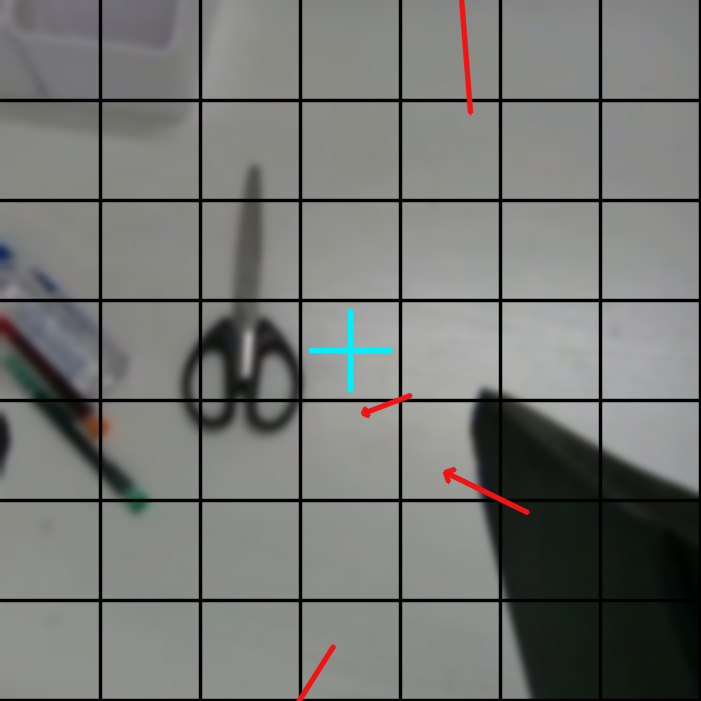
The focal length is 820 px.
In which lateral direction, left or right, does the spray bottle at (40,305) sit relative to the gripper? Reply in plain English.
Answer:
It's left for the spray bottle at (40,305).
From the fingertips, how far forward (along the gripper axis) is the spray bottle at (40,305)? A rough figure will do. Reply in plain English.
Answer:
8 inches ahead.
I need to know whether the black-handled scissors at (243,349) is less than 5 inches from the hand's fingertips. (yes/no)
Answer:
no
